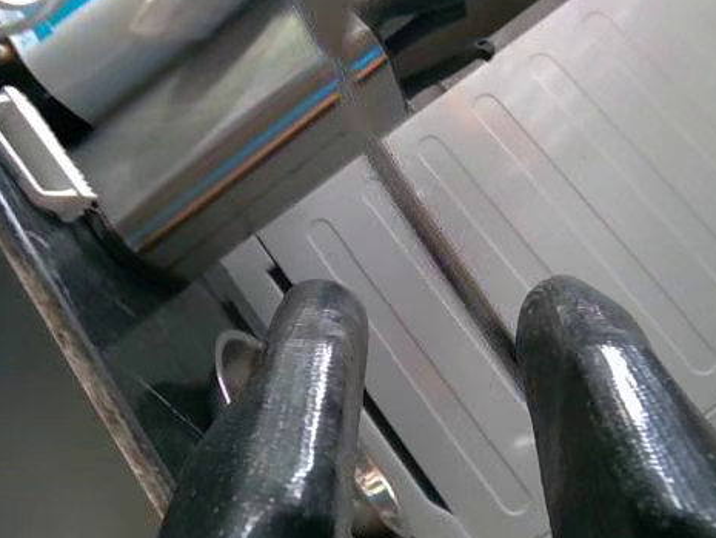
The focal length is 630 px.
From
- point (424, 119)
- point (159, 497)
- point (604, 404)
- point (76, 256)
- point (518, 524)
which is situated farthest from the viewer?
point (424, 119)

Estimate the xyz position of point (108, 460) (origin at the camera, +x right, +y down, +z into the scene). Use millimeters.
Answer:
(-116, 89, 288)

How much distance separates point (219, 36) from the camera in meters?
0.432

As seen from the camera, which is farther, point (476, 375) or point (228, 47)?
point (476, 375)

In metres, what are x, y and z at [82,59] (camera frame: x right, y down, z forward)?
(-0.183, -0.139, 0.416)

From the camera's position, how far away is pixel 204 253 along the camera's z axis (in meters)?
0.452

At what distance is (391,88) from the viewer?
1.447ft

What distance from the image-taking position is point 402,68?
1.561 feet

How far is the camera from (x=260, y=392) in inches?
2.69

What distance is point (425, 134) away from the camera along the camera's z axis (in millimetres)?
699

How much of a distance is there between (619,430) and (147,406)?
0.296 m

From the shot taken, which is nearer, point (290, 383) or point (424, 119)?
point (290, 383)

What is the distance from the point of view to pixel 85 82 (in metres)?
0.424

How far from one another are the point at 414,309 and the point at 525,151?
217 mm

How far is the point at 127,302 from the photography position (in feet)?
1.252

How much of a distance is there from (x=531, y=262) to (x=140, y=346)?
434 mm

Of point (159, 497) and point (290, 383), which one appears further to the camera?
point (159, 497)

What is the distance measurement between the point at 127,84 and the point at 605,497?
442mm

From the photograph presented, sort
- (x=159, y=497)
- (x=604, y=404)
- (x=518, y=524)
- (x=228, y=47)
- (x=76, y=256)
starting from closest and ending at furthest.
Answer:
(x=604, y=404), (x=159, y=497), (x=76, y=256), (x=228, y=47), (x=518, y=524)

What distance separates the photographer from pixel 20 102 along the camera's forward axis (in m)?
0.377

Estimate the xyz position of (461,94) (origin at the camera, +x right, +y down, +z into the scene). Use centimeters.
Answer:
(12.0, -20.1, 70.1)

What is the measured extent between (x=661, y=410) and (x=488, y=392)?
61.9 centimetres

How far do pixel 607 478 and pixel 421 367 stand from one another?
0.618 metres
